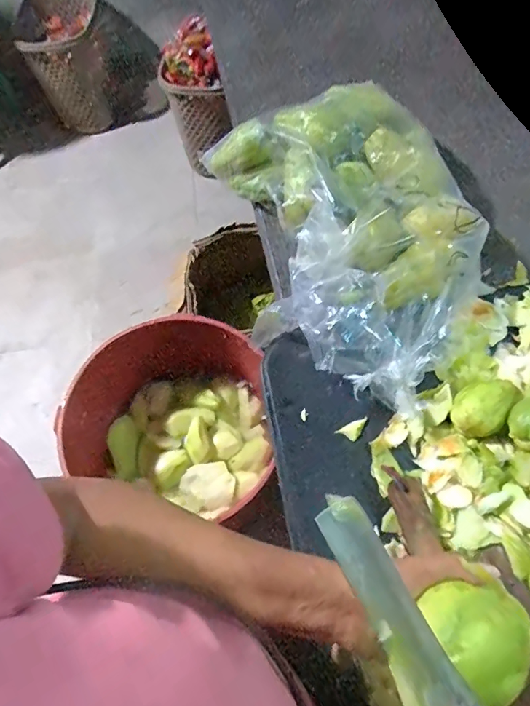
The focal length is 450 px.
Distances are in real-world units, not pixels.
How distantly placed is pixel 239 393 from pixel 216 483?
0.745ft

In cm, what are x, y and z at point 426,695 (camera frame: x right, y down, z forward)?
(9.7, 20.6, 26.8)

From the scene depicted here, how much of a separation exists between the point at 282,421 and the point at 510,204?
0.626 meters

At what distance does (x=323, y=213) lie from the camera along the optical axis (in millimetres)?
667

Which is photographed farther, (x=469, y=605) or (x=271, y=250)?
(x=271, y=250)

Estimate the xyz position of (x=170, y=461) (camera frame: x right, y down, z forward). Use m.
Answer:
(-0.220, 0.252, 1.042)

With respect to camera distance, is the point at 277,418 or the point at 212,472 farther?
the point at 212,472

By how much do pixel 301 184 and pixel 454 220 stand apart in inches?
10.14

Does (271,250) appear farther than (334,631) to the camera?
Yes

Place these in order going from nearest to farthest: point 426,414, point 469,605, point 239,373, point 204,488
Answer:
point 469,605
point 426,414
point 204,488
point 239,373

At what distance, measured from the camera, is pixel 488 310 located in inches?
28.00

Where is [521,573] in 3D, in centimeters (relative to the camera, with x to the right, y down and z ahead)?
(30.1, 25.9, 52.3)

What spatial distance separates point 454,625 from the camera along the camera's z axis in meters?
0.306

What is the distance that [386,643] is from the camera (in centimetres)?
27.0

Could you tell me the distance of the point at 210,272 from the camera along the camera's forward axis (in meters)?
1.453

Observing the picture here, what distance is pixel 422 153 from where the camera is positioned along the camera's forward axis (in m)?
0.759

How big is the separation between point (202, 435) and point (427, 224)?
677 mm

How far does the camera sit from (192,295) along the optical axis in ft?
4.271

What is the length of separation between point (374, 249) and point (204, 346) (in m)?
0.539

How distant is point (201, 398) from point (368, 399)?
0.547 meters

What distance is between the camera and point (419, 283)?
2.339ft

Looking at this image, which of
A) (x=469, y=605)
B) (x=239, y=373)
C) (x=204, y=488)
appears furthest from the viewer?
(x=239, y=373)

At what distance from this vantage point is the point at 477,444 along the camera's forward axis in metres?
0.600
